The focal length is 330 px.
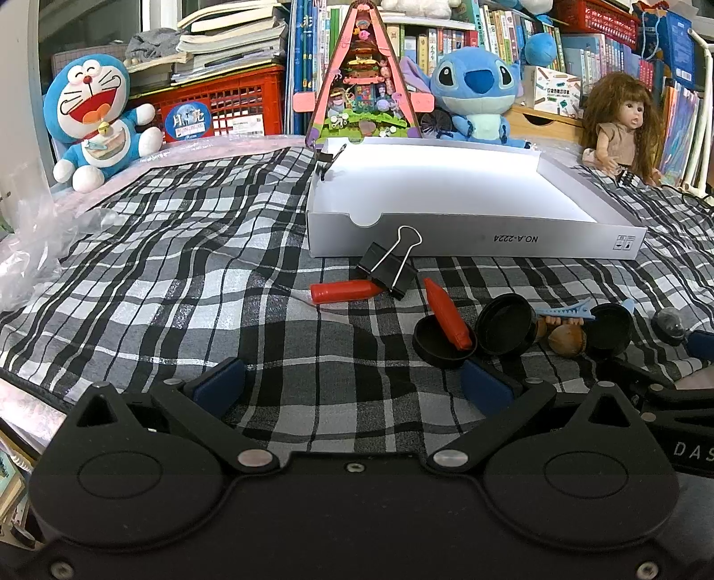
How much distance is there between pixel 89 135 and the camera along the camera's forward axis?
383 millimetres

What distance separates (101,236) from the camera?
0.263 metres

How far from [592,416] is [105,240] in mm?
370

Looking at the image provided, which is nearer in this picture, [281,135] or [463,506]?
[463,506]

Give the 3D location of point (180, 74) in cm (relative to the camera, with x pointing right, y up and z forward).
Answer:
(-31.7, 37.6, 45.9)

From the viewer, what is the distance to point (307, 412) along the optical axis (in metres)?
0.131

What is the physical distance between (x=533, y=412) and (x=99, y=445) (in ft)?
0.343

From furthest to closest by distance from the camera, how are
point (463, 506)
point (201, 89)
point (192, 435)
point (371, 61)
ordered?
1. point (201, 89)
2. point (371, 61)
3. point (192, 435)
4. point (463, 506)

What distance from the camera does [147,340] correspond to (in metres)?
0.161

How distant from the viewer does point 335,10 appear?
0.453 meters

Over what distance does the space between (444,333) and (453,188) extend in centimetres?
21.3

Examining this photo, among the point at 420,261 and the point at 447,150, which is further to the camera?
the point at 447,150

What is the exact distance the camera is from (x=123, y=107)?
0.428 metres

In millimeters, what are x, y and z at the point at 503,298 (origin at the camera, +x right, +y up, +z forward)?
(77, -9, 161)

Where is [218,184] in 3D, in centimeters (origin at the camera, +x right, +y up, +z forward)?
(-15.6, 11.1, 34.9)

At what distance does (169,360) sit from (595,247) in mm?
311

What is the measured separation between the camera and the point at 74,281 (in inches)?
7.89

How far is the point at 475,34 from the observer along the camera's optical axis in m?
0.457

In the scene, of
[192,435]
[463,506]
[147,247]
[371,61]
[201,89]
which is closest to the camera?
[463,506]

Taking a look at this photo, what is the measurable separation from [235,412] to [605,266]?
281mm

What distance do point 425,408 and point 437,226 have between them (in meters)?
0.122

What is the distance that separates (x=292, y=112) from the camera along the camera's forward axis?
21.47 inches

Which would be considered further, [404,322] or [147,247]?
[147,247]
